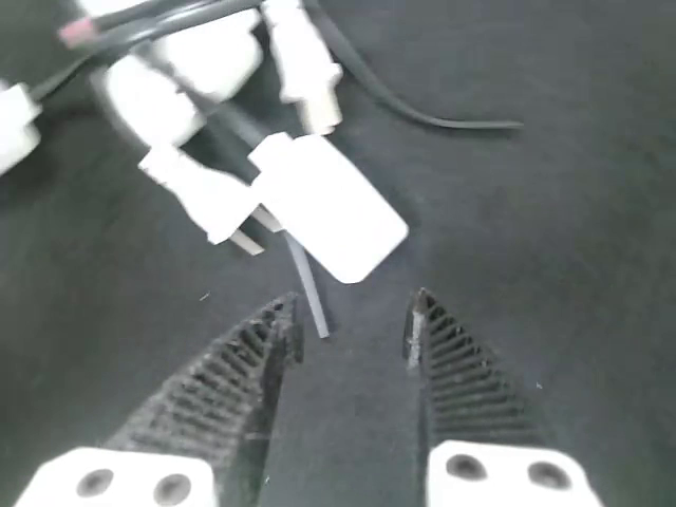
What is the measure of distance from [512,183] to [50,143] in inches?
6.98

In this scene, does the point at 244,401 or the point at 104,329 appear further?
the point at 104,329

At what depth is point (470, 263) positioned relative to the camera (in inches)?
7.55

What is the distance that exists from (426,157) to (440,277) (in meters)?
0.048

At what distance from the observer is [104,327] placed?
0.625 feet

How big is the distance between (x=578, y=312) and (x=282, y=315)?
0.438 feet

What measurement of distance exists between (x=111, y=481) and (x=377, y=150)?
14.3 cm

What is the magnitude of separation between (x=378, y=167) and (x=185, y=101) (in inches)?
2.91

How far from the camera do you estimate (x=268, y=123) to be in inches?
7.19

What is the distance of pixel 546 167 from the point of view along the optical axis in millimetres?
188

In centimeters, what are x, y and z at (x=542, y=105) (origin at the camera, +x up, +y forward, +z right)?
(5.4, 18.6, 8.1)

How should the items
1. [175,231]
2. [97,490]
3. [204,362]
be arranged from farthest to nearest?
[175,231], [204,362], [97,490]

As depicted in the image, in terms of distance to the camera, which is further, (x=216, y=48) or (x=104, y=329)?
(x=104, y=329)

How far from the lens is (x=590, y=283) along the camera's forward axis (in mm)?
194

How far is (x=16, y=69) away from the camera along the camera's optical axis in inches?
6.95

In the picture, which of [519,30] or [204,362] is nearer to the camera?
[204,362]

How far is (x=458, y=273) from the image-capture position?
0.630 feet

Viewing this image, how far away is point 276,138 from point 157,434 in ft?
0.356

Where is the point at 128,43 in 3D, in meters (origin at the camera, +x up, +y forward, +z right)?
(0.066, 0.157, -0.066)

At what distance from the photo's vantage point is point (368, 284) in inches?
7.54

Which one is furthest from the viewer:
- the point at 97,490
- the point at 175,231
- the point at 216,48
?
the point at 175,231

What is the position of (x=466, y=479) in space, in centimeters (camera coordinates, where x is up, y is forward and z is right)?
(-3.6, 7.4, 2.1)

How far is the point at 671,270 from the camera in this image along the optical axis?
194 mm
